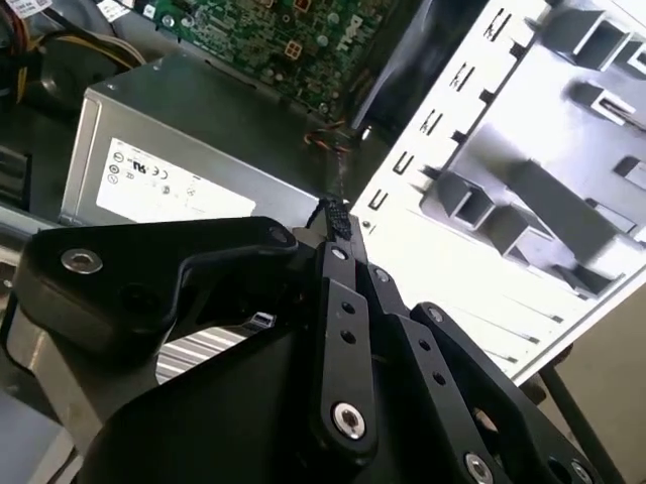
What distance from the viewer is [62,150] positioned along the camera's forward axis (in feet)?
0.991

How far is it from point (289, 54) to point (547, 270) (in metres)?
0.344

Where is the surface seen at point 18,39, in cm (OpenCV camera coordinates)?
(-20.7, -13.8, 27.1)

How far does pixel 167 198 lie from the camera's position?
0.708ft

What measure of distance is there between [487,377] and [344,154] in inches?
8.17

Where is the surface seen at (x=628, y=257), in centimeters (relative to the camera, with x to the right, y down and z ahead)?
(19.4, 1.0, 25.1)

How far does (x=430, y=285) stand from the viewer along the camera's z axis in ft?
1.456

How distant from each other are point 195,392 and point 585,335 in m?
1.970

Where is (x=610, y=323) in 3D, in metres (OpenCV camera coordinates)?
(1.168, 0.332, 1.601)

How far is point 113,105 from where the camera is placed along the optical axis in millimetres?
190

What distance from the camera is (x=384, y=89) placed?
0.190m

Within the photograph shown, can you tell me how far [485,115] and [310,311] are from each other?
311 mm

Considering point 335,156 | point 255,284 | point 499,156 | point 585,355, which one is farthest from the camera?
point 585,355

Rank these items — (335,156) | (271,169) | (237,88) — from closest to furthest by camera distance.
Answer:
(271,169) < (335,156) < (237,88)

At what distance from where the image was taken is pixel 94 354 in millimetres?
66

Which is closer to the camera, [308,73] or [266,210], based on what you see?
[266,210]

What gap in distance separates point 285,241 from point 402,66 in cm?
11.7

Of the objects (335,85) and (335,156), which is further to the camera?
(335,85)

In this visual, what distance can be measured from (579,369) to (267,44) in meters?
2.009

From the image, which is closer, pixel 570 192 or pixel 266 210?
pixel 266 210

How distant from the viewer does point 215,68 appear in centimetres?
31.9

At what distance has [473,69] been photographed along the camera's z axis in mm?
167

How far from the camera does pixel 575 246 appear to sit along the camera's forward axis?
0.891 ft
